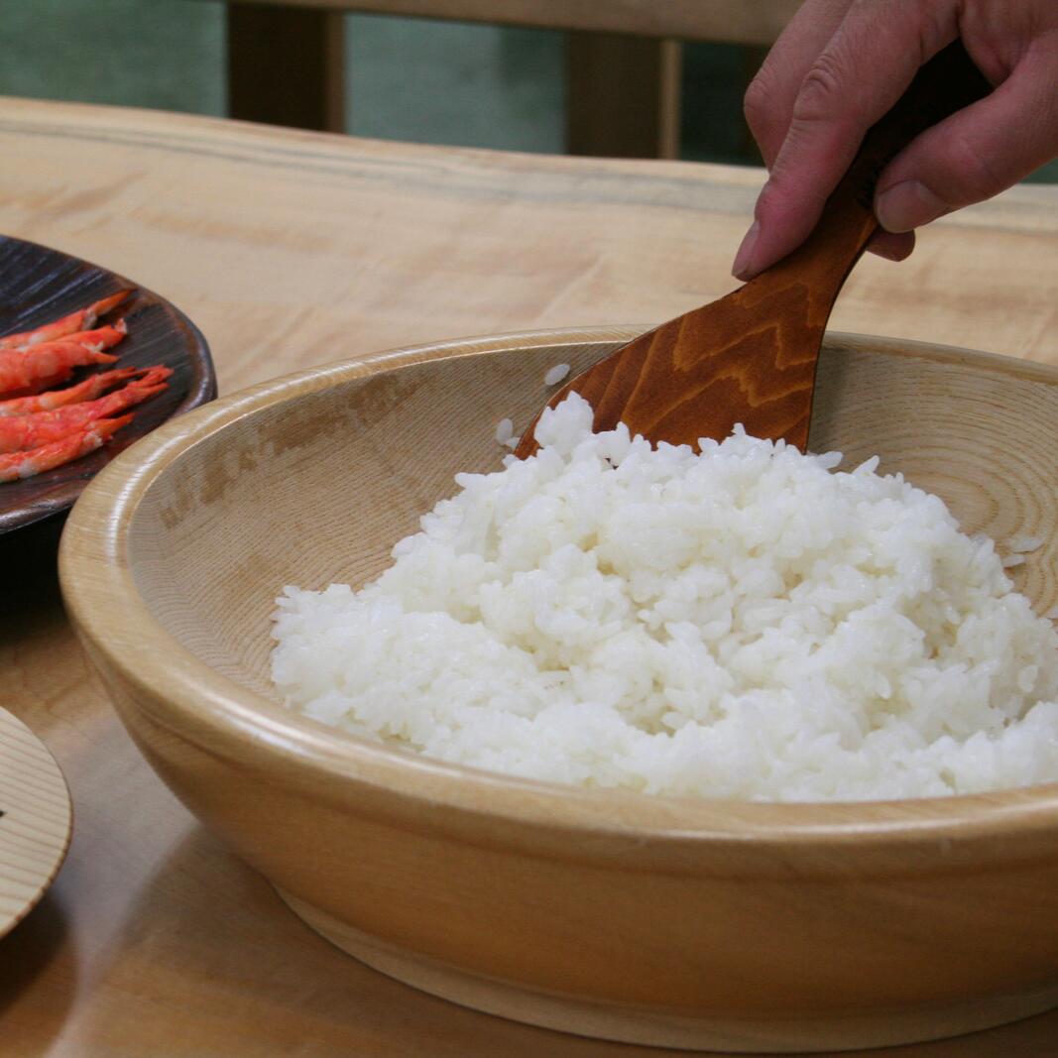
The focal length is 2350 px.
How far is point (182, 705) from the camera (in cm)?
47.3
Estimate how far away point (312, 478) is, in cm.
62.4
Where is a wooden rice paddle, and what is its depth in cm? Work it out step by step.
Pixel: (766, 311)
Edge pixels: (522, 457), (982, 76)
Size in pixels = √((982 - 522)² + (457 - 76)²) = 597 px
Physical size ≈ 16.6 cm
Distance from the camera = focal length × physical size / size in pixels = 2350 × 16.6 / 597 = 65.3 cm
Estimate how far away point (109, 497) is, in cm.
55.0
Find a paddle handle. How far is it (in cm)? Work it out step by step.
Pixel: (870, 163)
Edge pixels: (780, 286), (965, 49)
Size in pixels = √((965 - 780)² + (286 - 49)²) = 301 px
Physical size ≈ 8.4 cm
Distance from the camera = focal length × physical size / size in pixels = 2350 × 8.4 / 301 = 65.6 cm
